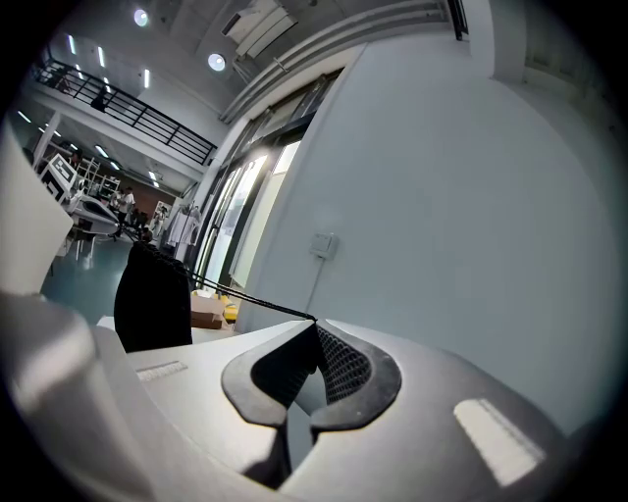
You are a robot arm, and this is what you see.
**Question:** Depth estimate for the spot at pixel (324,194), please.
A) 61.1 centimeters
B) 85.7 centimeters
**Answer:** A

**Question:** Find the distance between the spot at pixel (437,202) and the camera.
A) 60.3 centimeters
B) 35.9 centimeters
C) 101.3 centimeters
**Answer:** B

**Question:** The spot at pixel (372,126): less than 30 centimeters from camera?
A) Yes
B) No
**Answer:** B

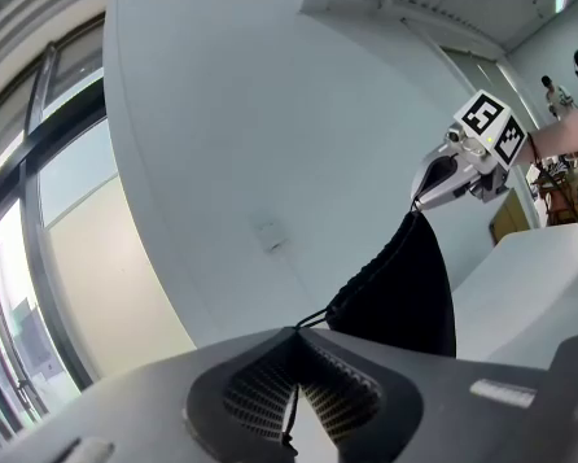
**Question:** Depth estimate for the spot at pixel (233,219), please.
A) 62.2 centimeters
B) 34.1 centimeters
**Answer:** A

**Question:** Find the distance between the spot at pixel (191,142) and the camera.
A) 63.4 centimeters
B) 41.5 centimeters
**Answer:** A

**Question:** The spot at pixel (113,227): less than 68 centimeters from camera?
A) Yes
B) No
**Answer:** B

